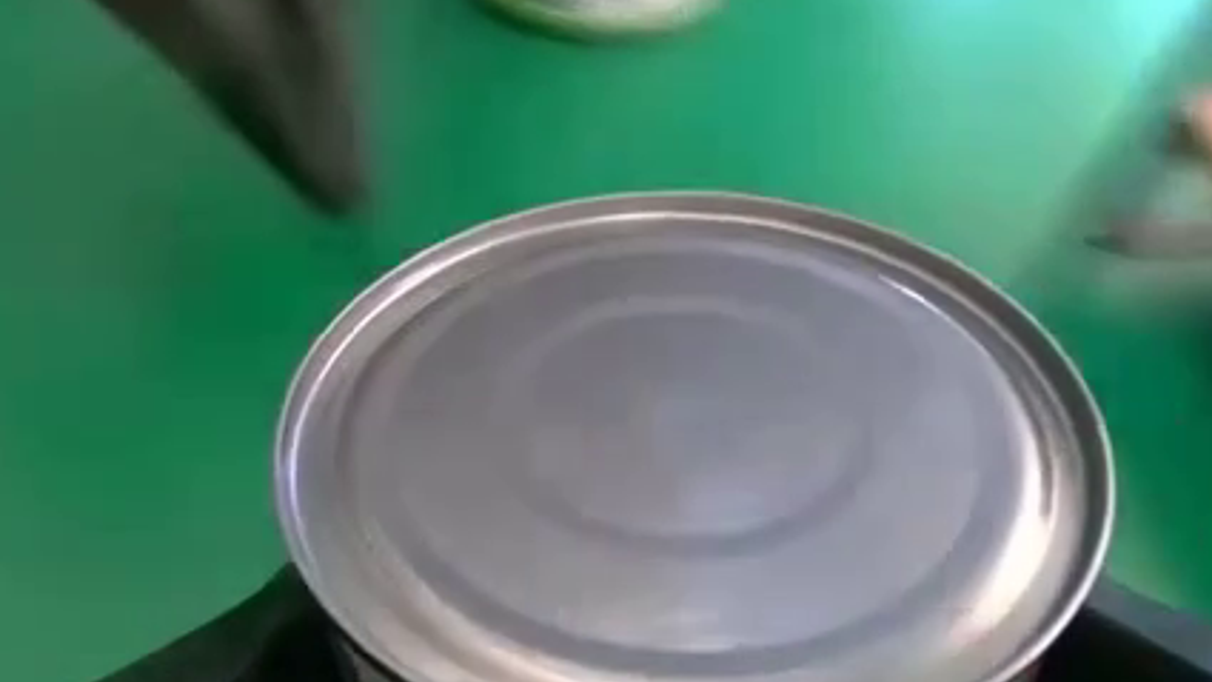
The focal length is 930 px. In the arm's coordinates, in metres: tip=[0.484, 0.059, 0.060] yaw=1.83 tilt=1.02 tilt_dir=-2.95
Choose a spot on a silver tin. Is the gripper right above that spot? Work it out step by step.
Silver tin: pixel (688, 520)
Spot straight below the gripper: (679, 597)
Error right in the image ≈ -0.003 m
Error up in the image ≈ -0.005 m (measured parallel to the ground, though from here the point appears above the landing spot)
Image right, in the arm's axes = (cos(yaw), sin(yaw)) = (cos(1.83), sin(1.83)) = (-0.256, 0.967)
Image up, in the arm's axes = (-sin(yaw), cos(yaw)) = (-0.967, -0.256)
Move = error right · image right + error up · image up = -0.003 · (-0.256, 0.967) + (-0.005) · (-0.967, -0.256) = (0.006, -0.002) m
New position = tip + move = (0.484, 0.059) + (0.006, -0.002) = (0.490, 0.057) m
Length of the move = √(0.006² + (-0.002)²) = 0.006 m
Lined up (within 0.02 m)? 0.006 < 0.02, so yes
